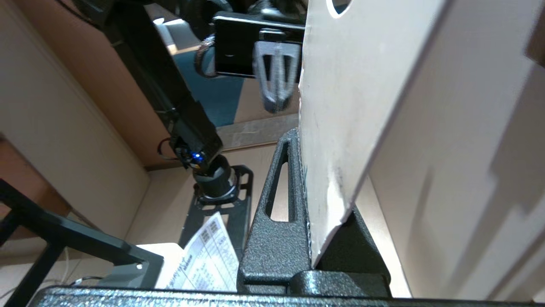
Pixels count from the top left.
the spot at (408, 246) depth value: 0.863 meters
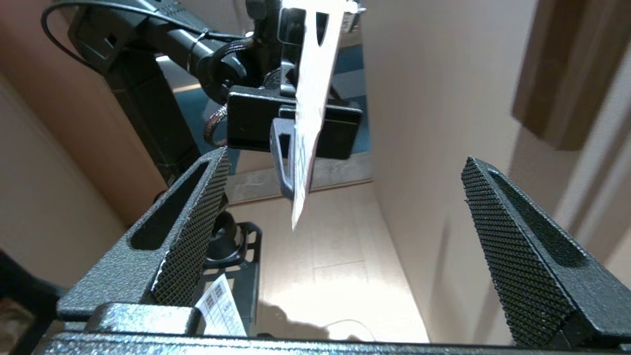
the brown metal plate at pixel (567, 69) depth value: 0.235 meters
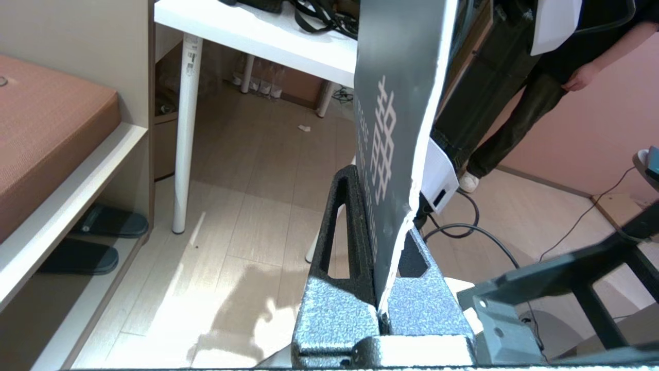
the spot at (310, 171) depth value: 1.622 meters
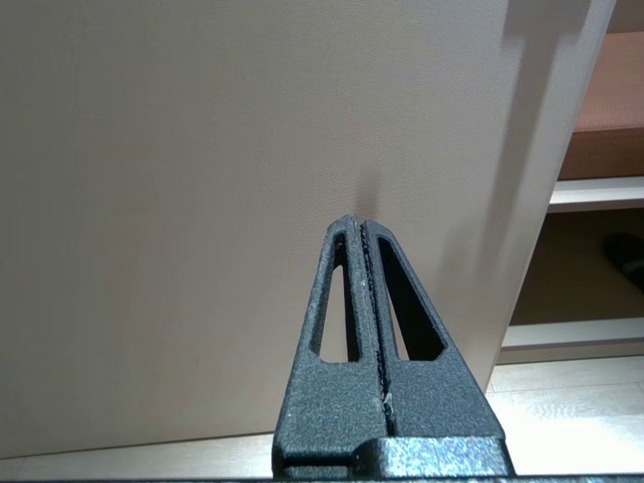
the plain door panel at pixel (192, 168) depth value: 0.469 meters
